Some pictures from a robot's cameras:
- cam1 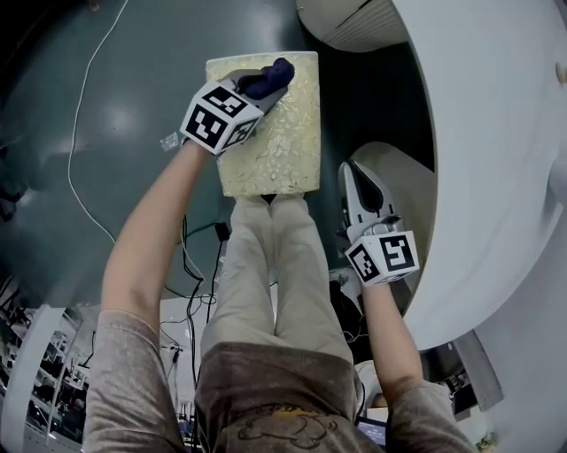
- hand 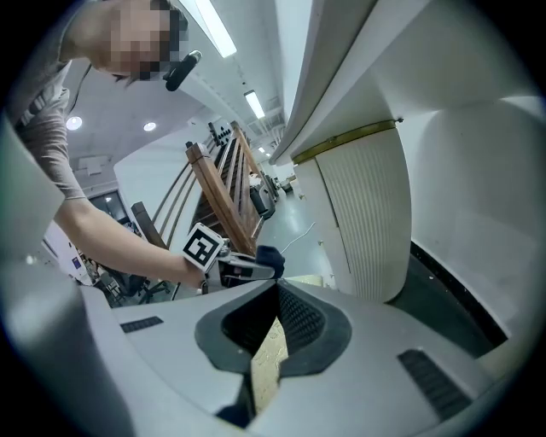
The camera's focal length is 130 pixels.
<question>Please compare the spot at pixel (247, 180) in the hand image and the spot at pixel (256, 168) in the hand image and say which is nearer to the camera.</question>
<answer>The closer one is the spot at pixel (247, 180) in the hand image.</answer>
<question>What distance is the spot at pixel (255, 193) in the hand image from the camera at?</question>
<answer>Estimated at 2.36 meters.</answer>
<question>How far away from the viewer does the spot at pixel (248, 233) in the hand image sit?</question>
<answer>Approximately 1.37 meters.</answer>
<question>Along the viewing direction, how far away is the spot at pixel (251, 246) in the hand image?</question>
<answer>Maybe 1.33 meters.</answer>
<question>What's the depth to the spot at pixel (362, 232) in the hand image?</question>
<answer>The spot at pixel (362, 232) in the hand image sits about 0.35 meters away.</answer>
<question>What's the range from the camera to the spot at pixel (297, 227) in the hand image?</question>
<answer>1.64 meters or so.</answer>
